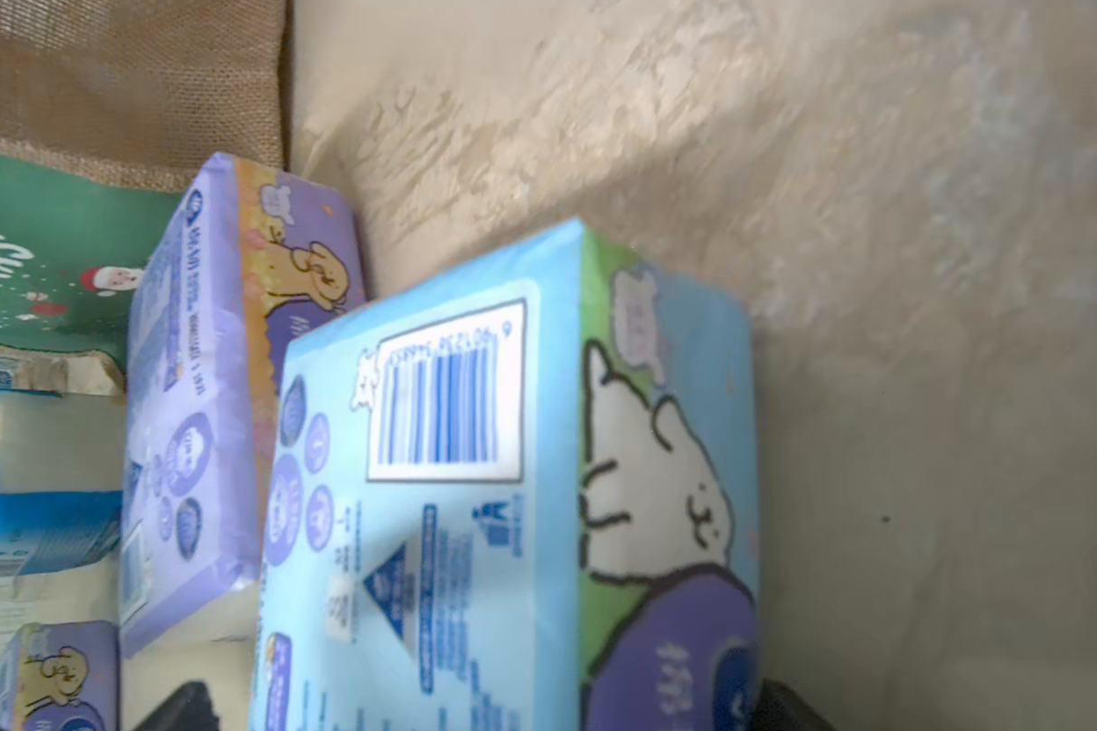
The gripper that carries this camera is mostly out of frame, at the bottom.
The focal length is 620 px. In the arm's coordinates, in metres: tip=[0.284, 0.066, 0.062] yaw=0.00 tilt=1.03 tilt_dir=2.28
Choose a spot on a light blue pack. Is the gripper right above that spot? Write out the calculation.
Light blue pack: pixel (508, 668)
Going straight down, the gripper lands at: (487, 724)
Error right in the image ≈ 0.013 m
Error up in the image ≈ 0.010 m
Image right, in the arm's axes = (cos(yaw), sin(yaw)) = (cos(0.00), sin(0.00)) = (1.000, 0.000)
Image up, in the arm's axes = (-sin(yaw), cos(yaw)) = (0.000, 1.000)
Move = error right · image right + error up · image up = 0.013 · (1.000, 0.000) + 0.010 · (0.000, 1.000) = (0.013, 0.010) m
New position = tip + move = (0.284, 0.066) + (0.013, 0.010) = (0.297, 0.076) m
Distance to move = √(0.013² + 0.010²) = 0.016 m
Lined up (within 0.02 m)? 0.016 < 0.02, so yes
